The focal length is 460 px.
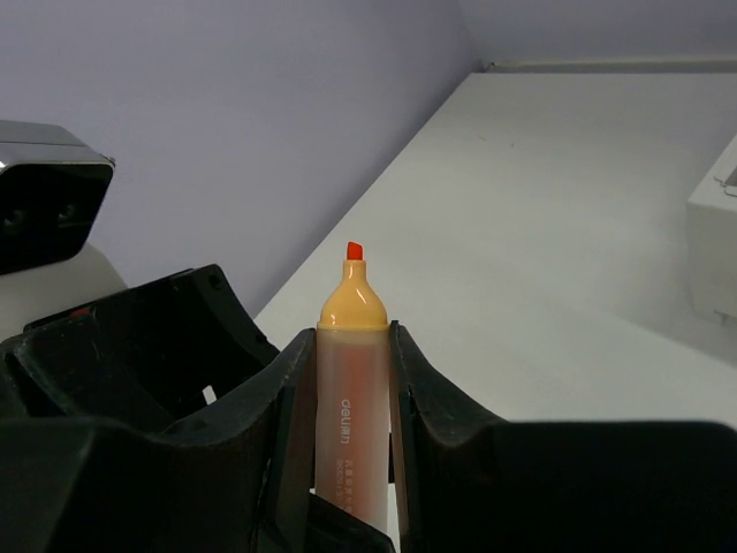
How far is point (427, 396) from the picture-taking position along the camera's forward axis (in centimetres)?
8.9

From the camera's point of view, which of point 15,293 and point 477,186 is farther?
point 477,186

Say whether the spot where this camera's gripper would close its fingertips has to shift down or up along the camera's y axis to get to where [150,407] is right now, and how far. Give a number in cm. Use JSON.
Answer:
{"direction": "down", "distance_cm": 1.9}

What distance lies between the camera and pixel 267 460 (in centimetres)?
7.2

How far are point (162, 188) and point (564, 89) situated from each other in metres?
0.525

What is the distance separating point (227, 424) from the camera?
0.245 feet

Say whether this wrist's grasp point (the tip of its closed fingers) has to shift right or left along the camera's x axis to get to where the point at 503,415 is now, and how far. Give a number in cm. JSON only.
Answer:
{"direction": "right", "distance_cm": 11.7}

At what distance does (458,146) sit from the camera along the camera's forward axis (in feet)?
2.094

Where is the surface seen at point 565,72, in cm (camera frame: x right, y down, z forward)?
(27.2, -28.9, 62.7)

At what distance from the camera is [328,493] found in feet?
0.459

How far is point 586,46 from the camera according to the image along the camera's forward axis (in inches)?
23.44

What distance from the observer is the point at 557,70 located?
2.093ft

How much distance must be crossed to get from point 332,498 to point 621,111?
1.782ft

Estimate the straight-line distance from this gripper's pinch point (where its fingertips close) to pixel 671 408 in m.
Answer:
0.286

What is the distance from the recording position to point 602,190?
463mm

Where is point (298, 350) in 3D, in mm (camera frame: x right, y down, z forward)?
(-19, 19, 121)

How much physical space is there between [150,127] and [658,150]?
1.798ft

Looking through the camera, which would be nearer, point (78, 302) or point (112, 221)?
point (78, 302)

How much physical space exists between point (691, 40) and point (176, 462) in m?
0.663

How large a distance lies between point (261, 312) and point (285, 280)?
0.064 meters

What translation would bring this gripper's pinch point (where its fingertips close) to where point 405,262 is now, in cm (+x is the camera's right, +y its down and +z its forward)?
(4.8, -4.1, 40.8)

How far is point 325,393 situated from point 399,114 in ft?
2.103

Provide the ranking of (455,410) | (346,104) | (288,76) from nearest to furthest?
(455,410)
(288,76)
(346,104)

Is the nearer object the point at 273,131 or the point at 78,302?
the point at 78,302

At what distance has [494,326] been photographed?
43.7 cm

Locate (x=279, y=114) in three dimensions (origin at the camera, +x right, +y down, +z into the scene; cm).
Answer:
(-12.1, -21.8, 60.0)

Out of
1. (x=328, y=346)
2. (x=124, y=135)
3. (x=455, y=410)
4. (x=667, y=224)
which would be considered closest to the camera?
(x=455, y=410)
